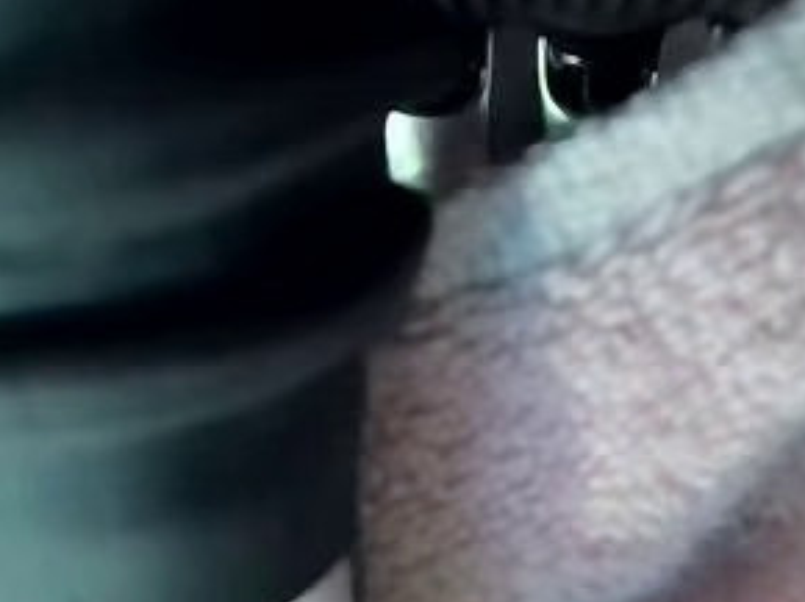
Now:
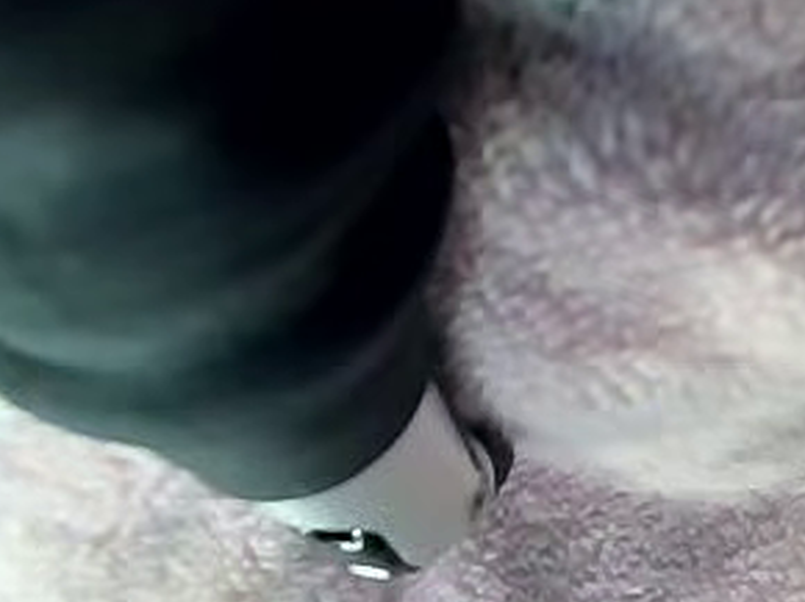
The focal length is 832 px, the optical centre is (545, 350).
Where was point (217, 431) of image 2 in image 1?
moved
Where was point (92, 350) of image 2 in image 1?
moved
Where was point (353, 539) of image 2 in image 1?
moved
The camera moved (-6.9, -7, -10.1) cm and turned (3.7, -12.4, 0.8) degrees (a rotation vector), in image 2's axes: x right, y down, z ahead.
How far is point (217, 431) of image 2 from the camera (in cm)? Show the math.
In image 1: it moved, so can't triangulate
Depth ≈ 7.6 cm
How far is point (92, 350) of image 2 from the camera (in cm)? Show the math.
In image 1: it moved, so can't triangulate
Depth ≈ 6.7 cm
